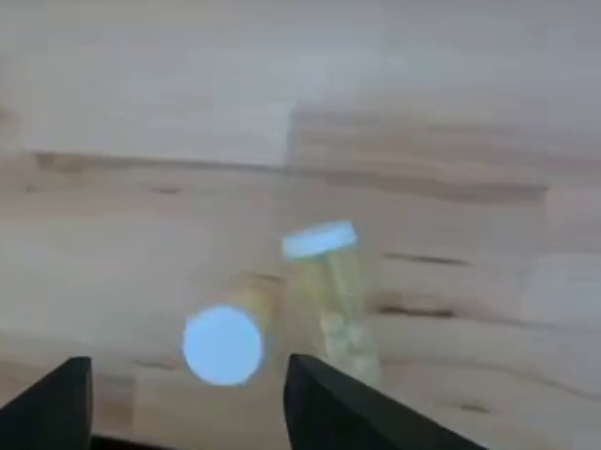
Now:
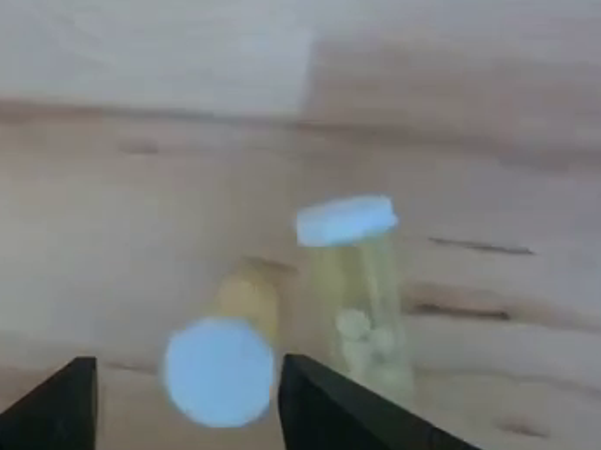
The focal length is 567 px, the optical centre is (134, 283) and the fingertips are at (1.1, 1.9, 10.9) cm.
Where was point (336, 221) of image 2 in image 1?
[312, 238]
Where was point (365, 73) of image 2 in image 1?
[332, 131]
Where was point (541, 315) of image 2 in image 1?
[478, 313]
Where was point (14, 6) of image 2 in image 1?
[69, 83]
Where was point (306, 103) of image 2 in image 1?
[289, 154]
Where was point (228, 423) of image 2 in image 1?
[230, 381]
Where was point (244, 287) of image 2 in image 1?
[247, 294]
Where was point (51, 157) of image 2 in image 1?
[95, 197]
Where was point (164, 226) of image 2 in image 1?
[181, 250]
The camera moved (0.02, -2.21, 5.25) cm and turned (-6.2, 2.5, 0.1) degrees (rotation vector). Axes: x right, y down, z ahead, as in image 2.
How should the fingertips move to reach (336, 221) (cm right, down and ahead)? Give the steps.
In image 1: (312, 238)
Lens distortion: small
Without the rotation = (312, 238) rotated by (6.2, -2.5, -0.1) degrees = (287, 176)
Disparity in x = 287 - 336 = -49 px
Pixels from centre = 287 - 134 = 153 px
Depth = (focal length · move right - pixels from centre · move ahead) / disparity = (567 · 0.02 - 153 · 5.25) / (-49) = (11.34 - 803.25) / (-49) = -791.91 / (-49) = 16.2 cm
Right of the camera = (x - centre x) · depth / focal length = (336 - 134) · 16.2 / 567 = 5.8 cm
Down from the camera = (y - centre y) · depth / focal length = (221 - 283) · 16.2 / 567 = -1.8 cm
Offset = (right, down, depth) - fingertips = (5.8, -1.8, 16.2) - (1.1, 1.9, 10.9) = (4.7, -3.7, 5.3) cm
Would closing now pinch that exact spot? no
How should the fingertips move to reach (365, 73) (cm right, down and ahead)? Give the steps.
In image 1: (332, 131)
Lens distortion: small
Without the rotation = (332, 131) rotated by (6.2, -2.5, -0.1) degrees = (311, 65)
Disparity in x = 311 - 365 = -54 px
Pixels from centre = 311 - 134 = 177 px
Depth = (focal length · move right - pixels from centre · move ahead) / disparity = (567 · 0.02 - 177 · 5.25) / (-54) = (11.34 - 929.25) / (-54) = -917.91 / (-54) = 17.0 cm
Right of the camera = (x - centre x) · depth / focal length = (365 - 134) · 17.0 / 567 = 6.9 cm
Down from the camera = (y - centre y) · depth / focal length = (73 - 283) · 17.0 / 567 = -6.3 cm
Offset = (right, down, depth) - fingertips = (6.9, -6.3, 17.0) - (1.1, 1.9, 10.9) = (5.8, -8.2, 6.1) cm
Would closing now pinch that exact spot? no
